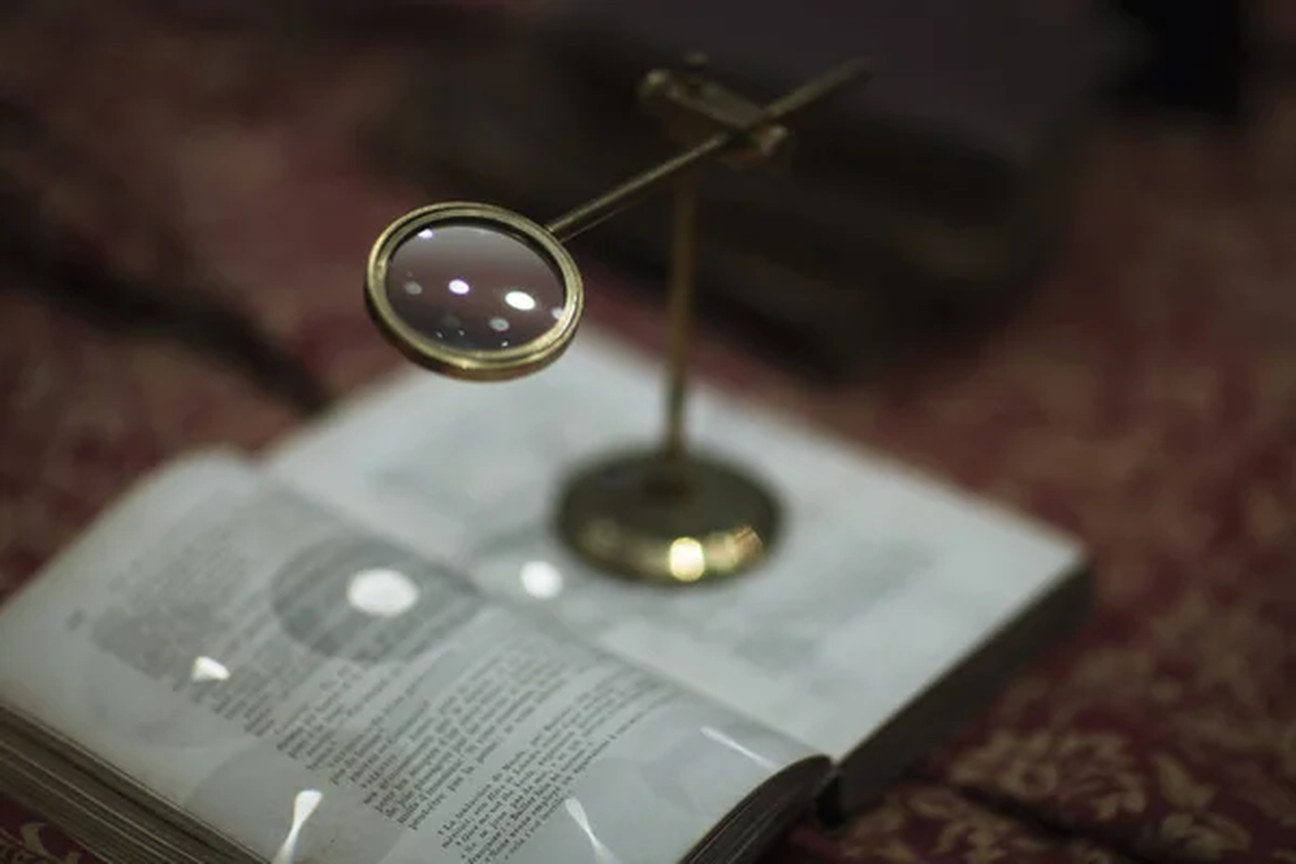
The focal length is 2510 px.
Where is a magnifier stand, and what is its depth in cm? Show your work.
Pixel: (538, 303)
Edge pixels: (633, 575), (646, 78)
Apparent span = sqrt((646 - 633)**2 + (575 - 78)**2) = 497 px
Physical span ~ 13.7 cm
Depth = focal length * physical span / apparent span = 2510 * 13.7 / 497 = 69.2 cm
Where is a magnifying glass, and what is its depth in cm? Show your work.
Pixel: (521, 264)
Edge pixels: (387, 338), (862, 61)
Apparent span = sqrt((862 - 387)**2 + (338 - 61)**2) = 550 px
Physical span ~ 14.1 cm
Depth = focal length * physical span / apparent span = 2510 * 14.1 / 550 = 64.3 cm
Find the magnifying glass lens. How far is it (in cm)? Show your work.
Pixel: (474, 288)
Edge pixels: (387, 273), (567, 305)
Apparent span = sqrt((567 - 387)**2 + (305 - 273)**2) = 183 px
Physical span ~ 4.7 cm
Depth = focal length * physical span / apparent span = 2510 * 4.7 / 183 = 64.5 cm
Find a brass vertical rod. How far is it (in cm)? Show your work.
Pixel: (681, 312)
Edge pixels: (675, 463), (687, 171)
Apparent span = sqrt((687 - 675)**2 + (463 - 171)**2) = 292 px
Physical span ~ 8.6 cm
Depth = focal length * physical span / apparent span = 2510 * 8.6 / 292 = 73.9 cm
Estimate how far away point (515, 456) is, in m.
0.831
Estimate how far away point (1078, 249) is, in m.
1.000
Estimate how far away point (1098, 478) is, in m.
0.861
